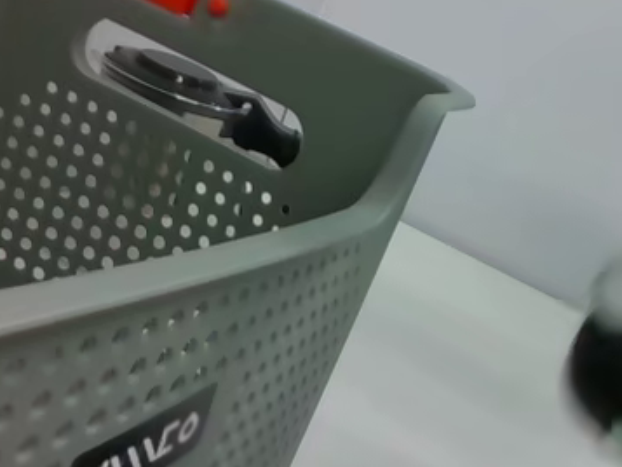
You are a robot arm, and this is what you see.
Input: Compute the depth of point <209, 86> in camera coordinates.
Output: ~0.601 m
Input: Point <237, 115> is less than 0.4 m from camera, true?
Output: no
